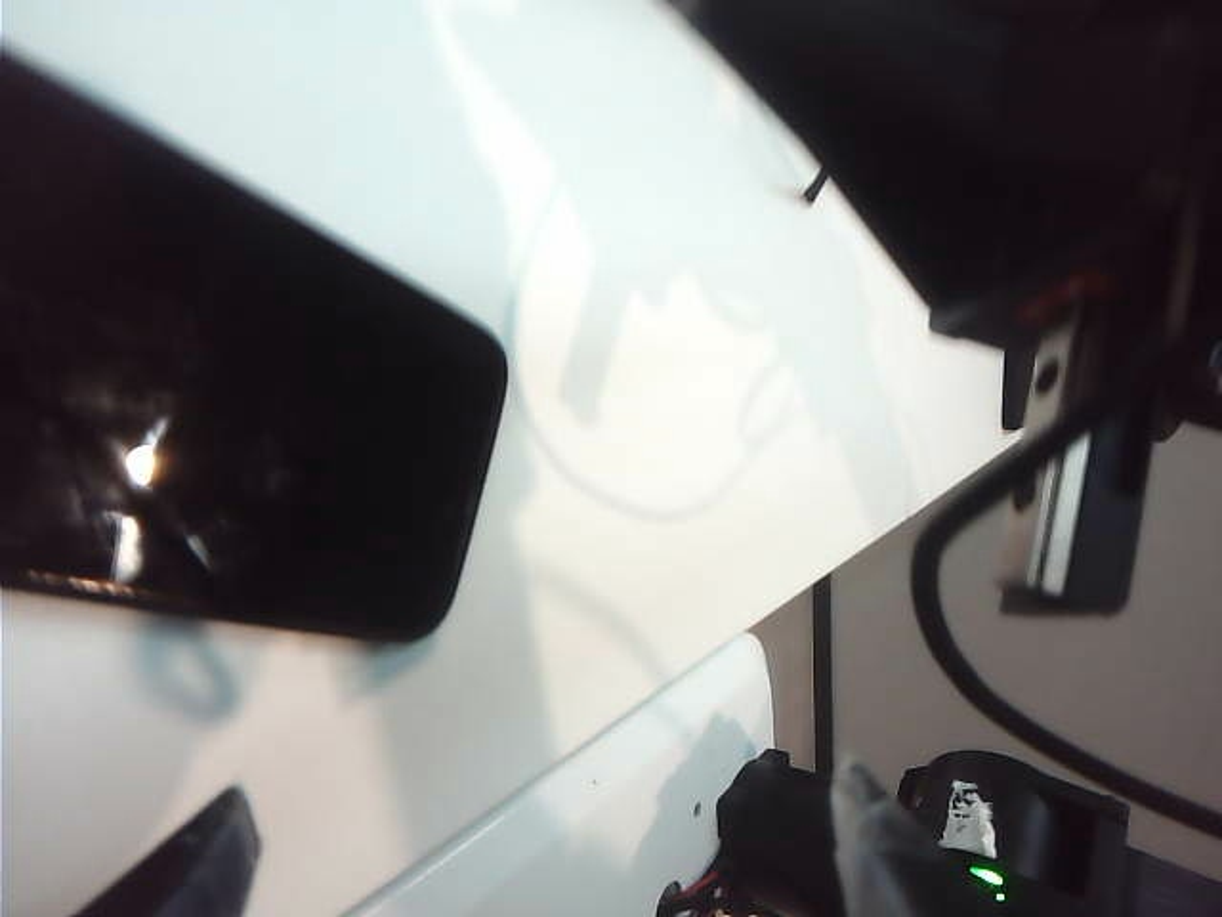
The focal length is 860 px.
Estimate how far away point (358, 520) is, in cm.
18.6
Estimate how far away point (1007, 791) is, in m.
0.332
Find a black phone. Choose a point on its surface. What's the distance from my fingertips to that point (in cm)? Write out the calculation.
Where the fingertips would meet: at (542, 808), depth ≈ 9.5 cm
Black phone: at (249, 421), depth ≈ 16.4 cm
Forward = object depth - fingertip depth = 16.4 - 9.5 = 6.9 cm
Right of the fingertips ≈ -6.2 cm
Down from the fingertips ≈ -4.5 cm
Total distance = √(forward² + right² + down²) = √(6.9² + (-6.2)² + (-4.5)²) = 10.3 cm
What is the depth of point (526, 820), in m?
0.262
